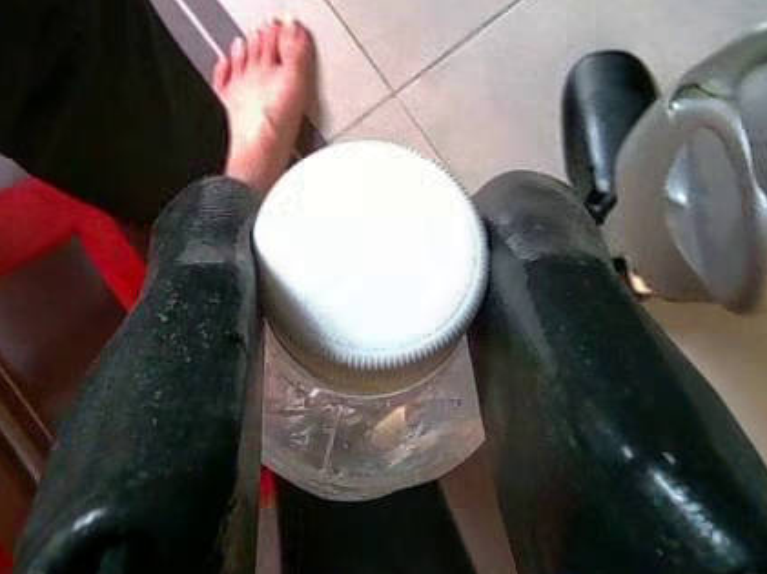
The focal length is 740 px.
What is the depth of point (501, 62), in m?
0.639
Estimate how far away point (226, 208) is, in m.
0.090
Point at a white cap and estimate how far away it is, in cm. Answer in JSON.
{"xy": [370, 243], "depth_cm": 8.5}
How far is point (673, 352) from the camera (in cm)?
6.4
